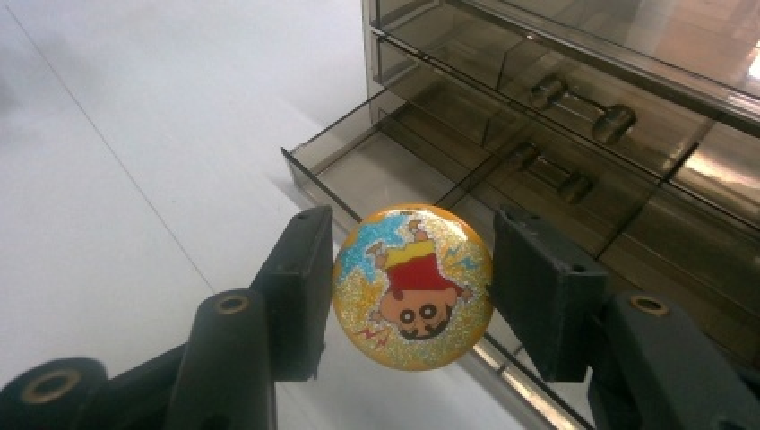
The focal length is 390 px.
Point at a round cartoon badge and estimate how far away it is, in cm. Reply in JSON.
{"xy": [413, 264], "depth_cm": 8.7}
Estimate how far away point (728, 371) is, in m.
0.051
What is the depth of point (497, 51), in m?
0.153
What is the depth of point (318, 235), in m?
0.084
